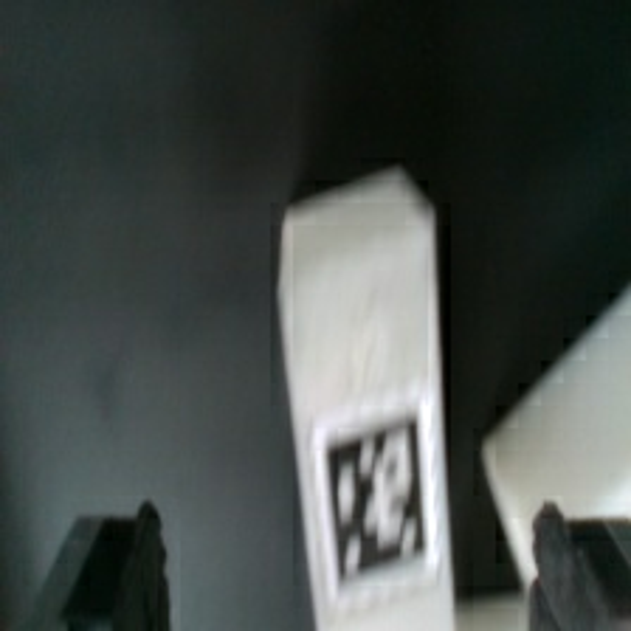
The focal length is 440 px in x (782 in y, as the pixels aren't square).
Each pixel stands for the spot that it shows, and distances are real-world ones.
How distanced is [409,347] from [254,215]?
47 millimetres

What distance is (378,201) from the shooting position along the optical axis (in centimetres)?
10.3

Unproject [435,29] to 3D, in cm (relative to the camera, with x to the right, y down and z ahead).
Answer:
(2.8, -3.9, 10.9)

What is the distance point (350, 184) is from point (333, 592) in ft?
0.184

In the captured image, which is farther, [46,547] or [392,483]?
[46,547]

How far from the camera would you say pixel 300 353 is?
8.8 centimetres

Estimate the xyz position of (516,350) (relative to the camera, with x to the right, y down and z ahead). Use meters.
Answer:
(0.055, 0.006, 0.125)

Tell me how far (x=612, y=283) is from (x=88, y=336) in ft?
0.464

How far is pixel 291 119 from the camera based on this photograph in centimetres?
11.1

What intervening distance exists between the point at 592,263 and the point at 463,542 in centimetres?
5.7

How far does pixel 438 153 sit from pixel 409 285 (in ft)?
0.119

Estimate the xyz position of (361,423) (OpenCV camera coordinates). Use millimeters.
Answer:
(9, 13, 92)

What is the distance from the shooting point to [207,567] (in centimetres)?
13.1

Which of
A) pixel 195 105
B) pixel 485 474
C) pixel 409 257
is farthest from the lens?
pixel 485 474

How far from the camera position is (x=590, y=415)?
11.8 cm

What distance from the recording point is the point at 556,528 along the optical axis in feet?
0.252

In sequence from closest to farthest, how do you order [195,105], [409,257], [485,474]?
[409,257] → [195,105] → [485,474]

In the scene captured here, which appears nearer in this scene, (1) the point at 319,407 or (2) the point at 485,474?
(1) the point at 319,407

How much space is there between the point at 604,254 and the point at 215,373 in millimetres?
107

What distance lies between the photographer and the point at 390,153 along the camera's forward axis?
11.4cm

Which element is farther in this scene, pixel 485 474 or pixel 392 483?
pixel 485 474

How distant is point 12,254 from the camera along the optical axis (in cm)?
11.3

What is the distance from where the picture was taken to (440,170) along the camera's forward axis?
0.377ft
